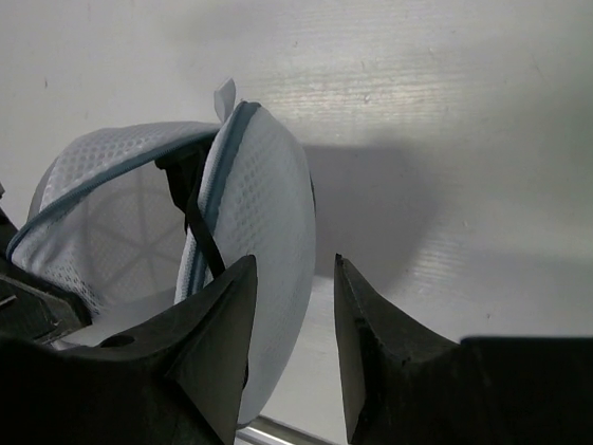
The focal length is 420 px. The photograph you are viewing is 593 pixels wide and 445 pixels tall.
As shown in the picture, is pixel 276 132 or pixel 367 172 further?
pixel 367 172

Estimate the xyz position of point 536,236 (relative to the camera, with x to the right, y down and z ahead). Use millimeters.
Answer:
(146, 8, 248)

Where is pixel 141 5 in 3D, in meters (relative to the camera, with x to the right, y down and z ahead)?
(-0.144, -0.200, 0.382)

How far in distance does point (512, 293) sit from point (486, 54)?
15.0 centimetres

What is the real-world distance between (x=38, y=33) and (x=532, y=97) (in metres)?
0.504

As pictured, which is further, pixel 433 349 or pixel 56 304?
pixel 56 304

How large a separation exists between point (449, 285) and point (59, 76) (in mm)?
454

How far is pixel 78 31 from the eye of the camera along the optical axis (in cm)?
43.0

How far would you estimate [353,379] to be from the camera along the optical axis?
89 mm

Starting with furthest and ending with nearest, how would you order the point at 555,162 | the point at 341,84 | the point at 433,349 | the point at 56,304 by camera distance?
1. the point at 341,84
2. the point at 555,162
3. the point at 56,304
4. the point at 433,349

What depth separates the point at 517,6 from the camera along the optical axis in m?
0.234

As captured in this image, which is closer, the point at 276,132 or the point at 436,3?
the point at 276,132

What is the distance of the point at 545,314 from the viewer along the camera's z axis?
252mm

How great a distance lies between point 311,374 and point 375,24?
0.900ft

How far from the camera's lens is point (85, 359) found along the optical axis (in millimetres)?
43

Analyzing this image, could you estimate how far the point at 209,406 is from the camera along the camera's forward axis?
0.285 ft

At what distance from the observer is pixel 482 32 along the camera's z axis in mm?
246

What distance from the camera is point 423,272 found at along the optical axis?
287 mm

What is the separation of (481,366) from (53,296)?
7.40 inches

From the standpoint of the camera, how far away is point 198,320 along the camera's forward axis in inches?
3.44

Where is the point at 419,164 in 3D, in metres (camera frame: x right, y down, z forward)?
(0.083, -0.039, 0.277)

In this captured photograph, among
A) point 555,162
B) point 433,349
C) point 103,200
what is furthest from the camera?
point 555,162

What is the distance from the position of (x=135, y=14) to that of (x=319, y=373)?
0.364 m
